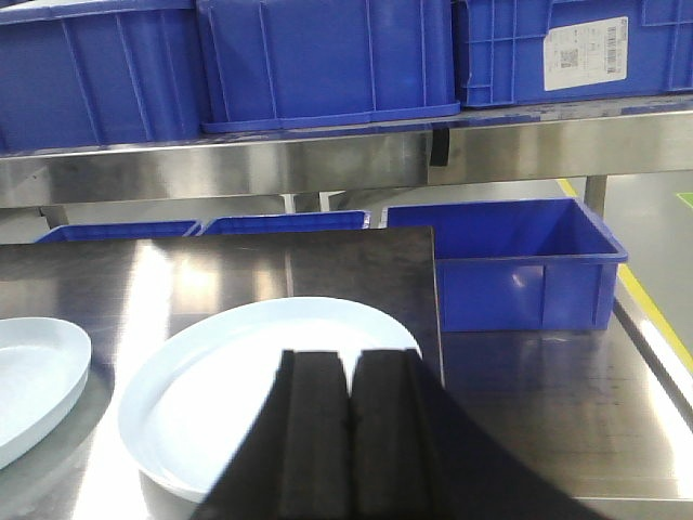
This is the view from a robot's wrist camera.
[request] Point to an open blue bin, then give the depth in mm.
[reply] (520, 265), 1092 mm
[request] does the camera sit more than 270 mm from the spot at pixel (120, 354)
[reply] Yes
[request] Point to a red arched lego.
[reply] Red arched lego not found
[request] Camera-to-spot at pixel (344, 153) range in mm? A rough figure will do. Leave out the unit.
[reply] 541
